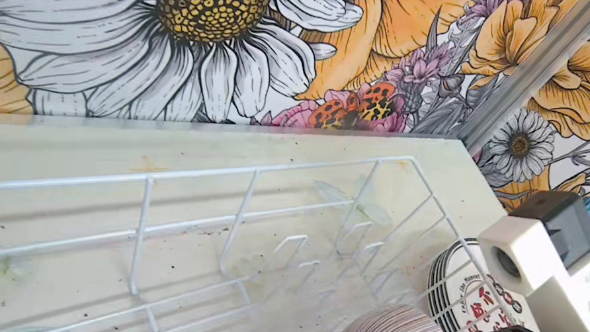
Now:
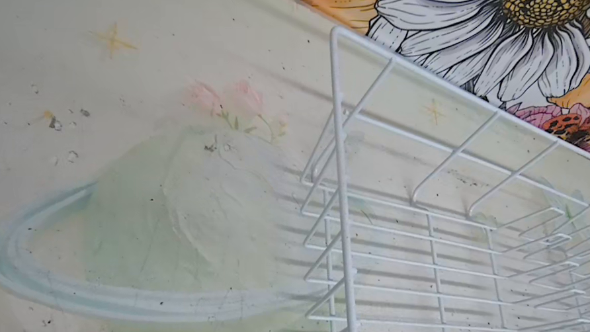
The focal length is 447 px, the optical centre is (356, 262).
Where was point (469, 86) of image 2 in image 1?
[202, 117]
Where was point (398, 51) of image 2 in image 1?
[89, 115]
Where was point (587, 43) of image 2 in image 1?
[293, 34]
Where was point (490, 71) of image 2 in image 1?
[212, 96]
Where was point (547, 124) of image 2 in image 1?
[312, 119]
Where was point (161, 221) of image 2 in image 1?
out of view
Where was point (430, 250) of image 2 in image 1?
out of view
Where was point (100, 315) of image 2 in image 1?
out of view
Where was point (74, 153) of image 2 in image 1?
out of view
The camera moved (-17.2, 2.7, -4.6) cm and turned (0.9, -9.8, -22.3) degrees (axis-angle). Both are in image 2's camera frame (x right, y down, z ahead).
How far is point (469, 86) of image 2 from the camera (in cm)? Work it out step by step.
Match in image 1: (202, 117)
Lens distortion: small, but non-square pixels can throw off triangulation
Depth ≈ 59.5 cm
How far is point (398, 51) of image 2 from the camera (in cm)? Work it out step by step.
Match in image 1: (89, 115)
Lens distortion: small, but non-square pixels can throw off triangulation
Depth ≈ 53.7 cm
